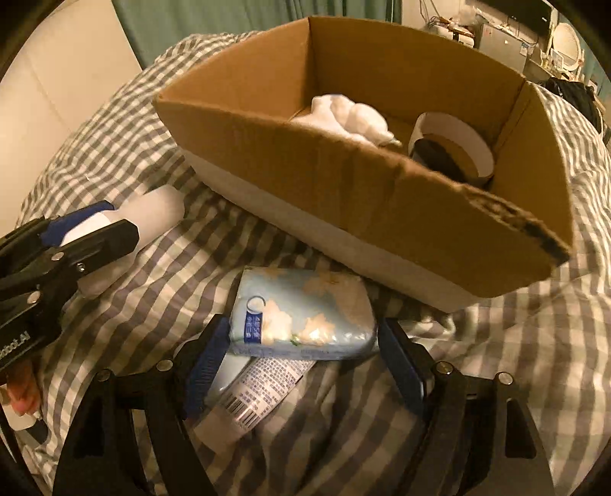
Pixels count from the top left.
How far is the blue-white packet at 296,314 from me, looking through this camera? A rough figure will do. 11 cm
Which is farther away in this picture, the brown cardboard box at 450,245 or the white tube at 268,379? The white tube
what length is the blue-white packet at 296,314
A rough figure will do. 7 cm
